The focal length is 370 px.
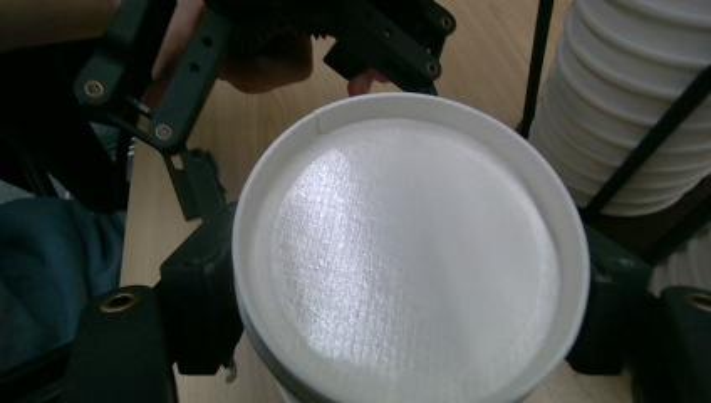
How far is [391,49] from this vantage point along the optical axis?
0.143 m

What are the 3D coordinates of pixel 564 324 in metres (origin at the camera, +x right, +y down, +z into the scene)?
(0.041, 0.024, 0.070)

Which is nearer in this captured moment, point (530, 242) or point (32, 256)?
point (530, 242)

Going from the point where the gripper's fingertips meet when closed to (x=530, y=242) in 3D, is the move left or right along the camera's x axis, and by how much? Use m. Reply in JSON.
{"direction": "right", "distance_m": 0.030}

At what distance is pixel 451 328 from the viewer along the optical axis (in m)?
0.072

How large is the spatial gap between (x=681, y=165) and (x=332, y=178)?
0.168 meters

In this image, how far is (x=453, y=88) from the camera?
0.947ft

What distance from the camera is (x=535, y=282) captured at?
0.251 feet

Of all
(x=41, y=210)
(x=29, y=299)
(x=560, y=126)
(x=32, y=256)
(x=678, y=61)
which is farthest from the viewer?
(x=41, y=210)

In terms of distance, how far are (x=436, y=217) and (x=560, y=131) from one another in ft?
0.451

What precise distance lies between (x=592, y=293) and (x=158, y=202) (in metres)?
0.290

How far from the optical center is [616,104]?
0.148 m

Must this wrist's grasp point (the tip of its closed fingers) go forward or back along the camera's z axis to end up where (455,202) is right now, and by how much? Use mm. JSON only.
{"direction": "back", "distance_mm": 27}

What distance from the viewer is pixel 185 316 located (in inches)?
2.73

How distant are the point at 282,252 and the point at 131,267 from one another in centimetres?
22.9

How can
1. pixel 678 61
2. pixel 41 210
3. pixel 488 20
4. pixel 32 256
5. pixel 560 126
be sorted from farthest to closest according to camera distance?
pixel 488 20 > pixel 41 210 > pixel 32 256 > pixel 560 126 > pixel 678 61

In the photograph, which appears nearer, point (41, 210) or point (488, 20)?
point (41, 210)

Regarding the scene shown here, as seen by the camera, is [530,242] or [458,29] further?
[458,29]

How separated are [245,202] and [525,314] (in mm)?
62

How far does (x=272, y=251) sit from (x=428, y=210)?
3.6 centimetres

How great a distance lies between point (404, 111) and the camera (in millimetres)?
92

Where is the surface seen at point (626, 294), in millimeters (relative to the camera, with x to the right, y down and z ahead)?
(53, 18, 71)

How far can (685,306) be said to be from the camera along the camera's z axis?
0.063 metres

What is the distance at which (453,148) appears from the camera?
90 mm

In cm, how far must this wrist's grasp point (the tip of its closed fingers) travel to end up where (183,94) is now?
8.3

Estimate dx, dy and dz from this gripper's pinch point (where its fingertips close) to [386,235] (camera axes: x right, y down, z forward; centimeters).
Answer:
(-0.2, 0.1, -3.1)

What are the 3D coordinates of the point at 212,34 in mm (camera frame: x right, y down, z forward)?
(-51, -59, 128)
